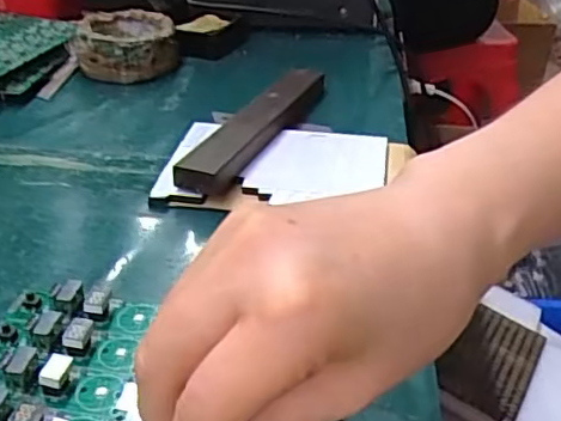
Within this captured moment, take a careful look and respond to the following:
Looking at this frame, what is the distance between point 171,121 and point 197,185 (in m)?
0.13

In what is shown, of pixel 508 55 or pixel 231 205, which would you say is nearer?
pixel 231 205

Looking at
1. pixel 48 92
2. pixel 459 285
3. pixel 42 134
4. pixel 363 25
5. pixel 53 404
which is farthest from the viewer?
pixel 363 25

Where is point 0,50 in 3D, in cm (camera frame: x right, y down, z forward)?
(-23.2, -13.2, 57.3)

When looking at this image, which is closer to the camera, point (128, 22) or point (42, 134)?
point (42, 134)

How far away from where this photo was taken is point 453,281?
0.682 feet

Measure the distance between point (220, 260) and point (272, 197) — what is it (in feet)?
0.80

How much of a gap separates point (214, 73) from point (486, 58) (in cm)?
103.0

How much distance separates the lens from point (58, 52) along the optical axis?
1.948 feet

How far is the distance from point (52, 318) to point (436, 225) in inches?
6.24

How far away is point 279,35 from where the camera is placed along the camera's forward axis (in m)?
0.70

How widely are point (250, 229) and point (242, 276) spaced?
0.01 m

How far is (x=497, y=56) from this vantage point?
154.6cm

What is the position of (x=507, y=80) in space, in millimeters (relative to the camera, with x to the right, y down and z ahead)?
(515, -294, 1600)

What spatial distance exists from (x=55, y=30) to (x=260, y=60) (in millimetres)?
192

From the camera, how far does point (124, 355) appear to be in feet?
0.91

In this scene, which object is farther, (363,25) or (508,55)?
(508,55)

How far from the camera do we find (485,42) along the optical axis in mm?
1510

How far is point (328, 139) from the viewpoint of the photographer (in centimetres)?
49.8

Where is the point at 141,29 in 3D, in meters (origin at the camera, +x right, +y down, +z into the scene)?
(-0.125, -0.164, 0.628)

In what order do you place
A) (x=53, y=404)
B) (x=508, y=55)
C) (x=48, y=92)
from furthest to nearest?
(x=508, y=55) > (x=48, y=92) > (x=53, y=404)

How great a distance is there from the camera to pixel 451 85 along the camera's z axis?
1.55m

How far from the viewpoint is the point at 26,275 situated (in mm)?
368
